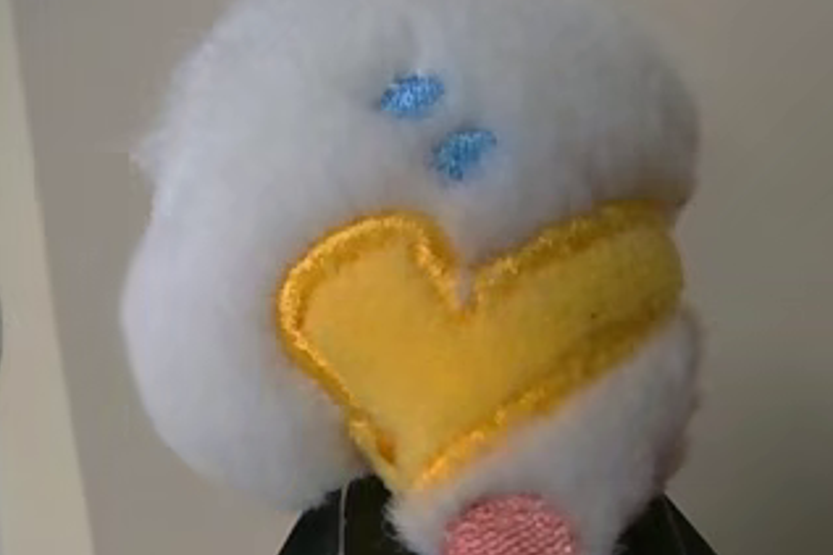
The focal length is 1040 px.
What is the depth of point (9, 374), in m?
0.614
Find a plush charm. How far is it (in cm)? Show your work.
Position in the image: (408, 277)
Edge pixels: (132, 358), (684, 430)
Size in pixels = sqrt((684 - 132)^2 + (430 - 358)^2) = 557 px
Actual size: about 4.2 cm
Distance from the camera = focal length * actual size / size in pixels = 1040 * 4.2 / 557 = 7.8 cm
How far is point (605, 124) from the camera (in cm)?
7.4
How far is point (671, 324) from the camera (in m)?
0.074
